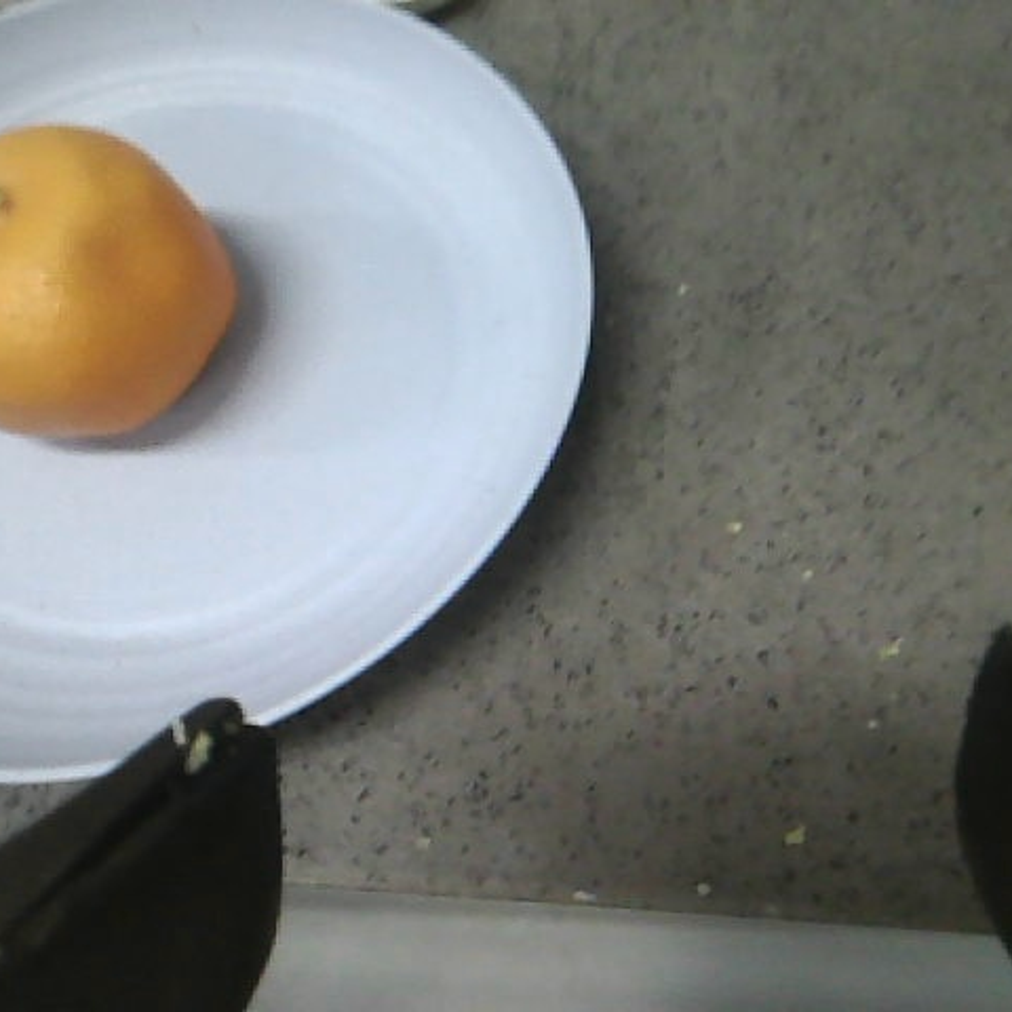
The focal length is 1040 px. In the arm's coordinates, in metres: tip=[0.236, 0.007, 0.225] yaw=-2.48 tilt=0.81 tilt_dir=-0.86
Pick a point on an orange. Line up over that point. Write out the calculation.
Orange: pixel (79, 283)
Going straight down, the gripper lands at: (647, 871)
Offset right in the picture ~ -0.114 m
Offset up in the picture ~ 0.113 m
Picture right, in the arm's axes = (cos(yaw), sin(yaw)) = (cos(-2.48), sin(-2.48)) = (-0.789, -0.614)
Picture up, in the arm's axes = (-sin(yaw), cos(yaw)) = (0.614, -0.789)
Move = offset right * picture right + offset up * picture up = -0.114 * (-0.789, -0.614) + 0.113 * (0.614, -0.789) = (0.159, -0.019) m
Target = tip + move = (0.236, 0.007) + (0.159, -0.019) = (0.395, -0.012) m
Length of the move = sqrt(0.159**2 + (-0.019)**2) = 0.160 m
Lined up already (within 0.02 m)? 0.160 >= 0.02, so no
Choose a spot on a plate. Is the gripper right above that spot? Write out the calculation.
Plate: pixel (243, 549)
Going straight down, the gripper lands at: (647, 871)
Offset right in the picture ~ -0.095 m
Offset up in the picture ~ 0.074 m
Picture right, in the arm's axes = (cos(yaw), sin(yaw)) = (cos(-2.48), sin(-2.48)) = (-0.789, -0.614)
Picture up, in the arm's axes = (-sin(yaw), cos(yaw)) = (0.614, -0.789)
Move = offset right * picture right + offset up * picture up = -0.095 * (-0.789, -0.614) + 0.074 * (0.614, -0.789) = (0.120, 0.000) m
Target = tip + move = (0.236, 0.007) + (0.120, 0.000) = (0.356, 0.007) m
Length of the move = sqrt(0.120**2 + 0.000**2) = 0.120 m
Lined up (within 0.02 m)? 0.120 >= 0.02, so no
